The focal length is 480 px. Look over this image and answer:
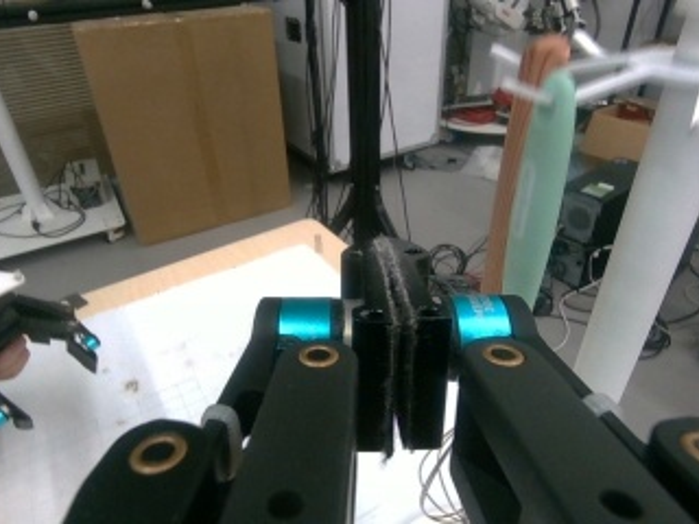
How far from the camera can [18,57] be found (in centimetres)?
205.0

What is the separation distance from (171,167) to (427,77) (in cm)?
138.9

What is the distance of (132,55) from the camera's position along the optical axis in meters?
1.688

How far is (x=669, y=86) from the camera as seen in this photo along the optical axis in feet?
0.402

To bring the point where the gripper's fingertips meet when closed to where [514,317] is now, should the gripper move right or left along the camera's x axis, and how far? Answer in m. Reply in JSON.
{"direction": "right", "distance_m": 0.024}

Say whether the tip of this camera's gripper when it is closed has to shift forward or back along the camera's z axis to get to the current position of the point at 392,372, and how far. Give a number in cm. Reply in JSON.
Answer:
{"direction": "back", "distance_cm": 2.9}

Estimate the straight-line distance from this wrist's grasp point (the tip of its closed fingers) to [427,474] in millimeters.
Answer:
421

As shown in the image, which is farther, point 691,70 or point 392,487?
point 392,487

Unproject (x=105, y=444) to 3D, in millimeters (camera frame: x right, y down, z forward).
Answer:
(-269, 202, 513)

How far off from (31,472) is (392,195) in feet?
6.831

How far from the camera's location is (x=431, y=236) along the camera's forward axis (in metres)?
2.080

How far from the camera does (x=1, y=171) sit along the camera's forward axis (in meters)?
2.285

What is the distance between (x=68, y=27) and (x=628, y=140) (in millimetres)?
2689

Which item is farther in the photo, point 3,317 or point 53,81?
point 53,81

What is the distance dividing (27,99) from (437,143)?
7.177 feet

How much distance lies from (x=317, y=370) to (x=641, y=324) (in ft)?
0.468

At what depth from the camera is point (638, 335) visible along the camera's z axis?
0.167 metres

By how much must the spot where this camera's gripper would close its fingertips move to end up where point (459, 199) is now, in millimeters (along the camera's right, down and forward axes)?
(532, -311, 2231)

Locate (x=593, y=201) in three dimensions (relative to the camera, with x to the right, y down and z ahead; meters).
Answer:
(0.783, -0.193, 1.551)

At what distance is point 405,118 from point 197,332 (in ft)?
6.952

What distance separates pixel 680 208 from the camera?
137 millimetres

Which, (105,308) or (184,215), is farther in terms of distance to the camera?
(184,215)

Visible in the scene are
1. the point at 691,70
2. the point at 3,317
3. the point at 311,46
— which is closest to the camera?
the point at 691,70

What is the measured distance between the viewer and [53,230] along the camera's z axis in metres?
2.021

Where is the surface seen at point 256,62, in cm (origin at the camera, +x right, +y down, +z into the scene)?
(-38.1, -81.8, 192.4)

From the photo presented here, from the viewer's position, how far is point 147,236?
2.042 metres

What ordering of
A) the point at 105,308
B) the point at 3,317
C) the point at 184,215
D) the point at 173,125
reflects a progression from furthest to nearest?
the point at 184,215 > the point at 173,125 > the point at 105,308 > the point at 3,317
